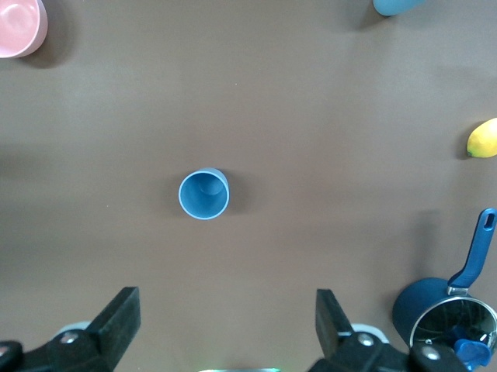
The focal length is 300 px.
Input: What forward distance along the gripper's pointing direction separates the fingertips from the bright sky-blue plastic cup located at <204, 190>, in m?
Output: 0.407
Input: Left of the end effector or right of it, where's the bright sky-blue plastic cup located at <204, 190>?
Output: left
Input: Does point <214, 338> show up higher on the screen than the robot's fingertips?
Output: no
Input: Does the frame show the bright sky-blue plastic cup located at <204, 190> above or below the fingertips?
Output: above
